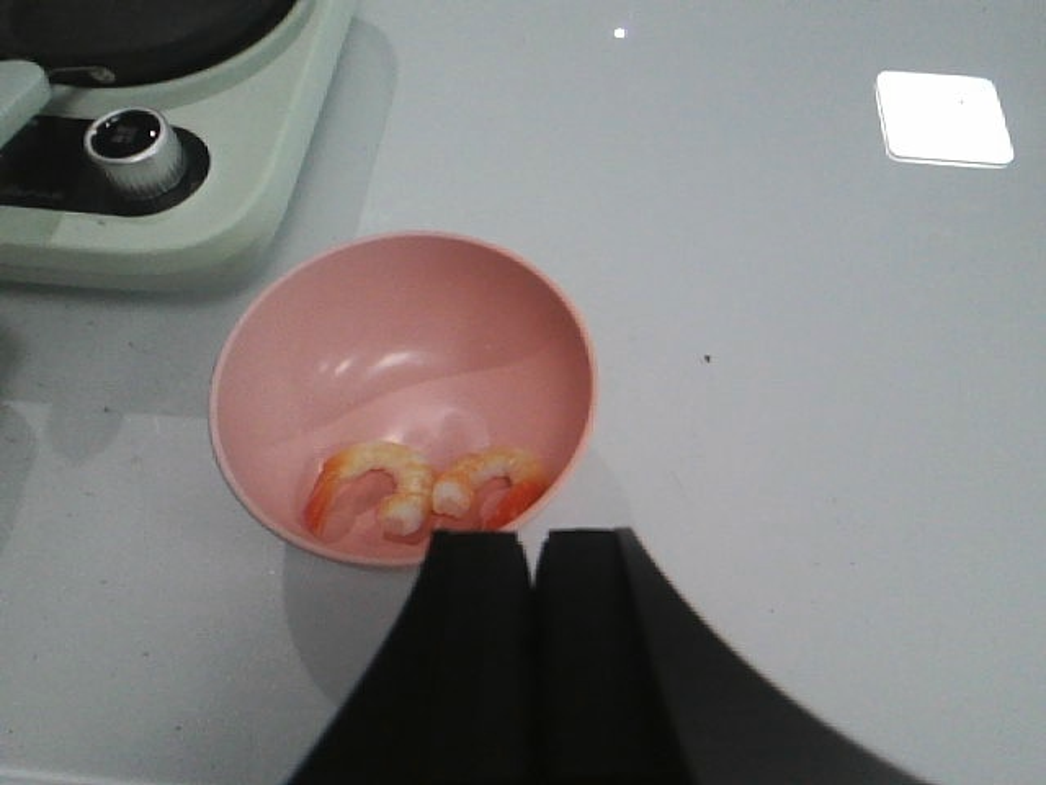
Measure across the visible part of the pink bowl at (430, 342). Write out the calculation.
Actual size ≈ 13.2 cm
Opposite edges: (217, 459), (585, 333)
Size in pixels = √((585 - 217)² + (459 - 333)²) = 389 px
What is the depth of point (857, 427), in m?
0.335
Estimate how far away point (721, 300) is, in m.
0.370
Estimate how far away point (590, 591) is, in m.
0.097
